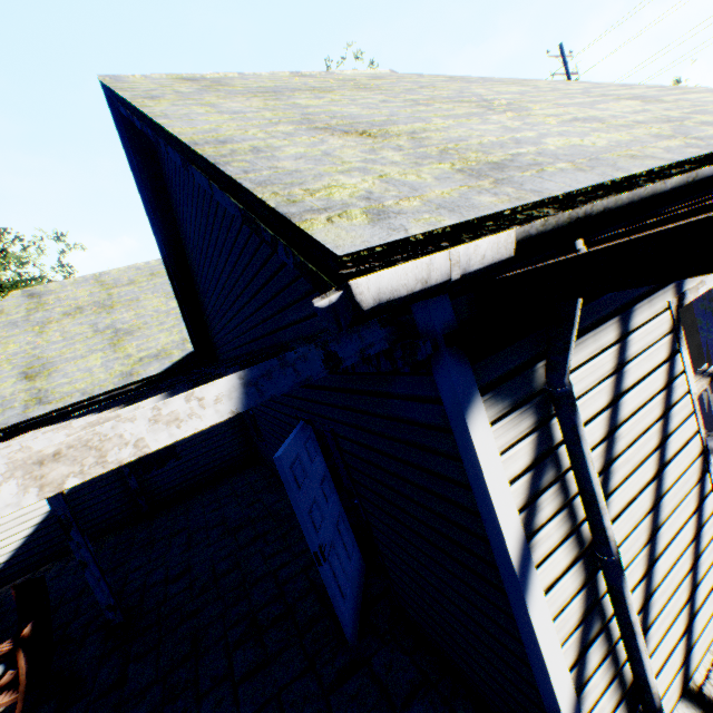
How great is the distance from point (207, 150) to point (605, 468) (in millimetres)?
3133

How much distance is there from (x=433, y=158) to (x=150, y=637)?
6666 millimetres

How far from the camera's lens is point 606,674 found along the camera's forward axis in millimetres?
2125

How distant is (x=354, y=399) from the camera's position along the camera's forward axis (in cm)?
280

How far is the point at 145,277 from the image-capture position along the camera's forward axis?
44.0 feet

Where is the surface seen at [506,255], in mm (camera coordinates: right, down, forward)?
(538, -362, 1279)

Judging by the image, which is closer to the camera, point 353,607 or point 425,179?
point 425,179

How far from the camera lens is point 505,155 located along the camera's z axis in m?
2.25

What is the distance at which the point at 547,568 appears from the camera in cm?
193

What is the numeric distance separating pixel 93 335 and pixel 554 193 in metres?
12.7

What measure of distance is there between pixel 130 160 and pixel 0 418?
697cm

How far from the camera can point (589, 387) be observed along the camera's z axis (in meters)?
2.16

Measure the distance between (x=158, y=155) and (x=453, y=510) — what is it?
738 cm

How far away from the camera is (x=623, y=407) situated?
7.59ft

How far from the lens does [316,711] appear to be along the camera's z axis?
3234mm

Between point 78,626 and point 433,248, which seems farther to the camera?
point 78,626

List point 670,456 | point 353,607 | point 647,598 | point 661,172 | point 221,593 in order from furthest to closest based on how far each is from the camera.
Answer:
point 221,593 → point 353,607 → point 670,456 → point 647,598 → point 661,172

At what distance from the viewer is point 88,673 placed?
4.69 metres

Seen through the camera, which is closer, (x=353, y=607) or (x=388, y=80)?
(x=353, y=607)

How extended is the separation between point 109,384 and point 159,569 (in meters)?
5.04

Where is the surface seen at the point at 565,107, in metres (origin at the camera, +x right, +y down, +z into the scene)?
(2.36, -2.81, 4.02)

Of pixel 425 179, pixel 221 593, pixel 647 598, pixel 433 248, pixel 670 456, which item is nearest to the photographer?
pixel 433 248

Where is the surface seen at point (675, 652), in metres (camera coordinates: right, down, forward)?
(2.22, 2.05, 2.48)
